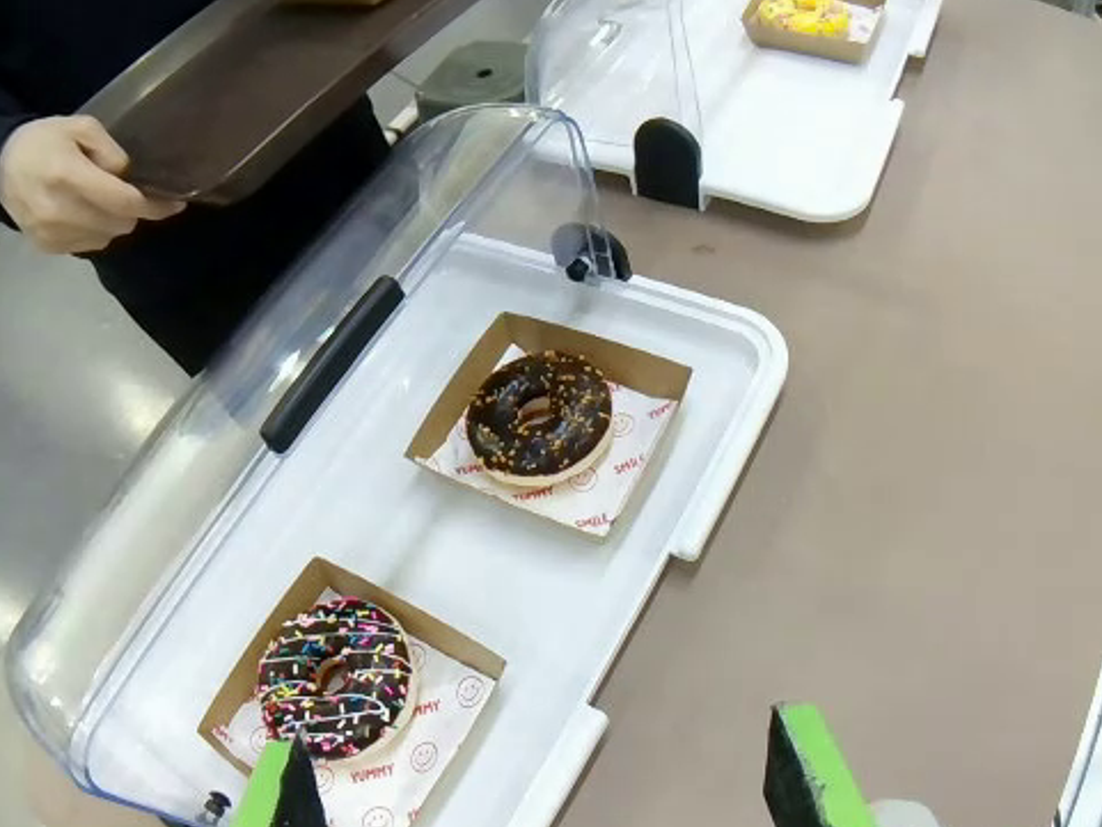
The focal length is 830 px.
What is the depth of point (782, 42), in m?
0.691
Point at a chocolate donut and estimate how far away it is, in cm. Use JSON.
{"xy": [539, 418], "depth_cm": 51.1}
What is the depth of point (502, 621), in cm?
47.3
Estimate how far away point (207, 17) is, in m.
0.576
